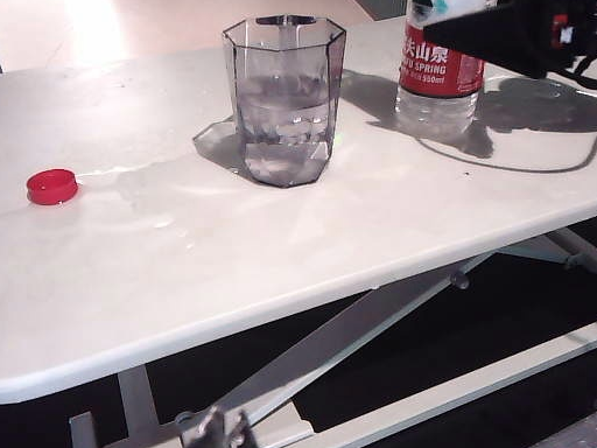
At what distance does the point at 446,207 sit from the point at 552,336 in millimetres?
311

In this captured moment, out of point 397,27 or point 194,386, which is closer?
point 194,386

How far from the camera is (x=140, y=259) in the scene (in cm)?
32.3

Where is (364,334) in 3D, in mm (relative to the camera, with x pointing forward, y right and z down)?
(509, 63, 105)

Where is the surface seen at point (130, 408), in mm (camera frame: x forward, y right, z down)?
(529, -169, 186)

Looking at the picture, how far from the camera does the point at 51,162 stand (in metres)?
0.42

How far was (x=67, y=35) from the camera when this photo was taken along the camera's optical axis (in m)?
3.28

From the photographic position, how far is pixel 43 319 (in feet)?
0.93

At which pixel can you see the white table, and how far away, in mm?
(247,277), 310 mm

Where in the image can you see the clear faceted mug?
(283, 102)

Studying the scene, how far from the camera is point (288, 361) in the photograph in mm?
512

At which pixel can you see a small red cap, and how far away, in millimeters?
(51,186), 373 millimeters

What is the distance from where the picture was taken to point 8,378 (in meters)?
0.25

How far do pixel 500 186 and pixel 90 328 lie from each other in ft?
0.95

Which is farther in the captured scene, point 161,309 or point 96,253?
point 96,253

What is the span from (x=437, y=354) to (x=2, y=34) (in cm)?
364.6

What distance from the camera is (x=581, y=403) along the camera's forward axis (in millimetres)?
529

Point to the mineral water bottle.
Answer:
(443, 78)

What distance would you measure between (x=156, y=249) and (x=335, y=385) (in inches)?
11.09

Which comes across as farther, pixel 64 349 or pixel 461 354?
pixel 461 354

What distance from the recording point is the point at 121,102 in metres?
0.53
